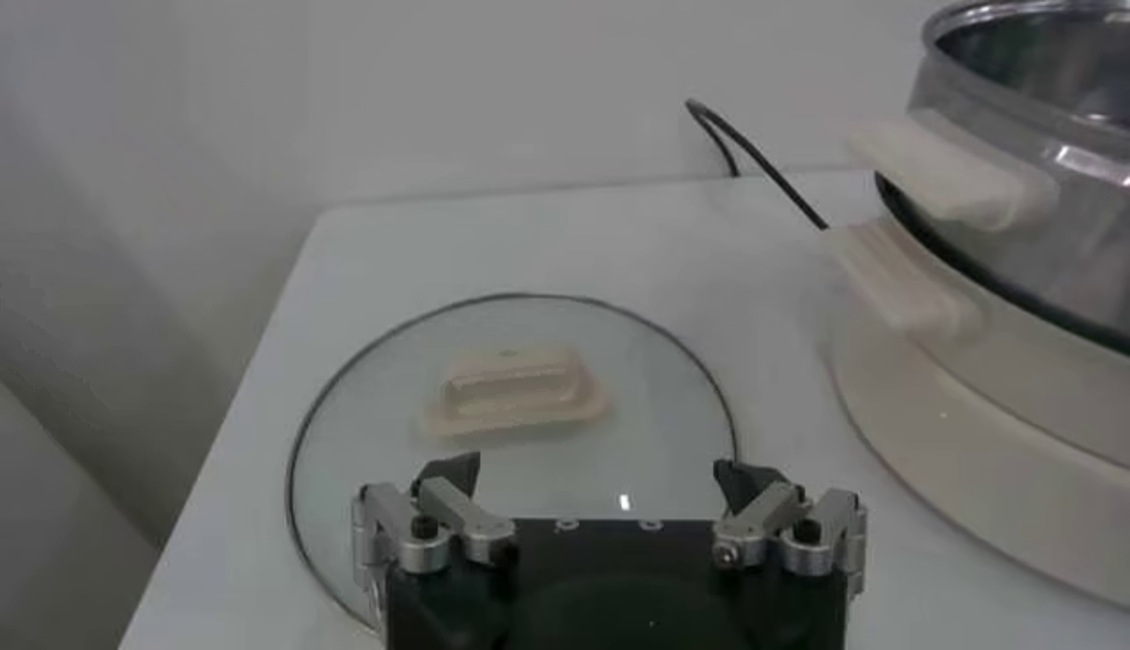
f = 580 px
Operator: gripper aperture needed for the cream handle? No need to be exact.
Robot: 4 cm
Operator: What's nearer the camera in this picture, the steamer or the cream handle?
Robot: The steamer
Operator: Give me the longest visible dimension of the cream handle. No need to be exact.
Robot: 9 cm
